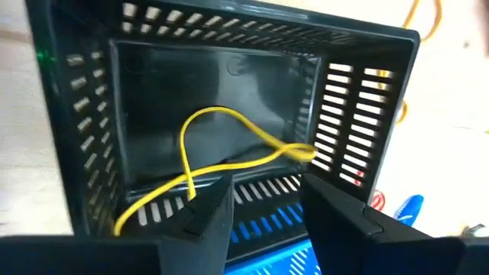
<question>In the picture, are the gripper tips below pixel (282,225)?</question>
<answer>No.</answer>
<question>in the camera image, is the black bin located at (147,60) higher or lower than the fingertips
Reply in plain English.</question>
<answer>The black bin located at (147,60) is higher in the camera image.</answer>
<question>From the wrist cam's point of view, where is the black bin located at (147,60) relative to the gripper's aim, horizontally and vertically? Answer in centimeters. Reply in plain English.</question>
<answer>In the plane perpendicular to the gripper's axis, the tool must move to align with the black bin by 5.8 centimeters to the left and 5.1 centimeters up.</answer>
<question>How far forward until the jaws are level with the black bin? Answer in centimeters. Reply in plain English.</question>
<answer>Projected onto the approach axis, the distance from the fingertips to the black bin comes to 2.7 centimeters.</answer>
